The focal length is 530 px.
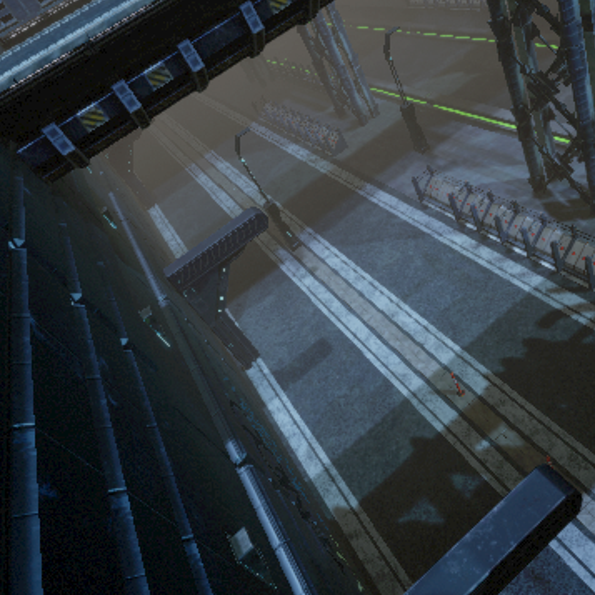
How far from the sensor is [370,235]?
21677mm

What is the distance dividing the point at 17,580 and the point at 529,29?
17.8 metres

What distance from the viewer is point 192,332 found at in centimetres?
1375

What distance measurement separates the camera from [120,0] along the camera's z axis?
942 cm

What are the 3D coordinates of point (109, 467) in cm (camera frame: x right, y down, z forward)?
(-146, 131, 451)

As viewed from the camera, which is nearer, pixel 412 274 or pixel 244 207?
pixel 412 274

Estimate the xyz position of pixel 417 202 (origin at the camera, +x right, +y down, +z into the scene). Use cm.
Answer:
(508, -405, 2172)

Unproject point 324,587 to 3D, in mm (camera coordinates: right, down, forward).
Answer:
(420, 4023, 7933)

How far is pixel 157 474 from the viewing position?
515 cm

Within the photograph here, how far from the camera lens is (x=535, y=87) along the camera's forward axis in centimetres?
1521

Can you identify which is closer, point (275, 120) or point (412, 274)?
point (412, 274)

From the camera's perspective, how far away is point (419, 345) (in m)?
16.8

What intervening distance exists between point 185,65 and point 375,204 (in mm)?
14636

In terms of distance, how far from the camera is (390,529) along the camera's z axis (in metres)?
13.5

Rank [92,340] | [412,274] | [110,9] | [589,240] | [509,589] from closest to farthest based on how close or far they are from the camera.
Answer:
[92,340], [110,9], [509,589], [589,240], [412,274]

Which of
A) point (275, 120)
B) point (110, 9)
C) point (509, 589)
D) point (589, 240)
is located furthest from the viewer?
point (275, 120)

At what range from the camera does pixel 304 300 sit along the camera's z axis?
20873mm

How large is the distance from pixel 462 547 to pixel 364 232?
15.7 meters

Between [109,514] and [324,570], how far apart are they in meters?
5.78

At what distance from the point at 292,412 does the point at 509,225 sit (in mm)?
9554

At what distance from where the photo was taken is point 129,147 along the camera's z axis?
104 feet

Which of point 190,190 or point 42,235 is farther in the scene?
point 190,190

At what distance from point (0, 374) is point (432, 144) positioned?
76.7ft
